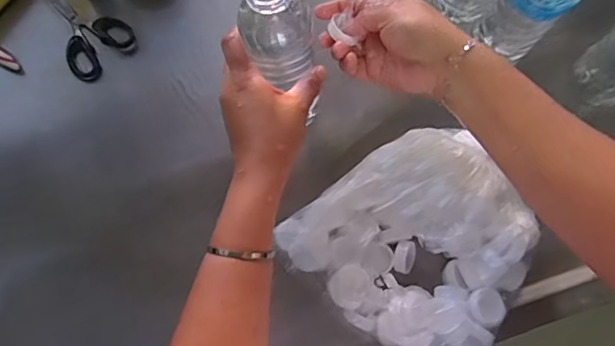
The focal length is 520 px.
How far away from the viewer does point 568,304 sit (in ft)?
1.67

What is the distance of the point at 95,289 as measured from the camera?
1.654 feet

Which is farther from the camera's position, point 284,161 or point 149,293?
point 149,293

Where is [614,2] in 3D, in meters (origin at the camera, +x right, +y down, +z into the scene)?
(0.358, -0.199, 0.629)

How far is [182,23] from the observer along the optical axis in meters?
0.60

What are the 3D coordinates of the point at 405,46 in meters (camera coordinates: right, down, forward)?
(0.080, -0.104, 0.430)

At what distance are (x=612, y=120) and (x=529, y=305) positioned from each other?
0.742ft

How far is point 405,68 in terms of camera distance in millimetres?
445

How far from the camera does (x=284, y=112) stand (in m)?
0.41

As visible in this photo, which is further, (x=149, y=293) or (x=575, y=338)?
(x=149, y=293)

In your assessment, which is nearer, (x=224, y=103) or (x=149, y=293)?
(x=224, y=103)

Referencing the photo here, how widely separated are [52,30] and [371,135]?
0.38 m

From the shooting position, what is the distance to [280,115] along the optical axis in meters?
0.41

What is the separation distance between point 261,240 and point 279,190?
0.04 m

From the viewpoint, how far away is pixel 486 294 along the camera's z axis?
1.575 ft

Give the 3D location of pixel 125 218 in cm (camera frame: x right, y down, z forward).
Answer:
(-19.0, 4.8, 52.7)

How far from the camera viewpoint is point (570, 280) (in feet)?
1.60

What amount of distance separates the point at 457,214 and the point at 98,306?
1.179 feet

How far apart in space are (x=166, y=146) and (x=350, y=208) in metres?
0.20

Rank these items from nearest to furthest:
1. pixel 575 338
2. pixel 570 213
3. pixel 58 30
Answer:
pixel 570 213
pixel 575 338
pixel 58 30

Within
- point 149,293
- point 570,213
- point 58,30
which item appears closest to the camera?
point 570,213

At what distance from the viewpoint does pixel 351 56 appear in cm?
45.9

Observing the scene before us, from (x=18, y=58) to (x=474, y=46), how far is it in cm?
47.3
